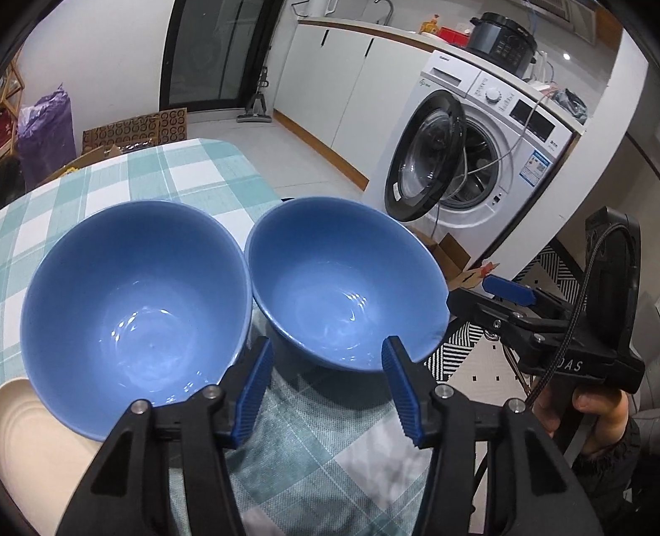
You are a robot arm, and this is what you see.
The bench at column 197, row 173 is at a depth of 13.8 in.
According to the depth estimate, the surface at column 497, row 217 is 30.0 in from the camera.
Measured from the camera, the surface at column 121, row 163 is 12.5 in away.
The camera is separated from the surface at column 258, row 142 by 56.6 in.
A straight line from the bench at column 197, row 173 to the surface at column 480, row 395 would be 41.6 in long.
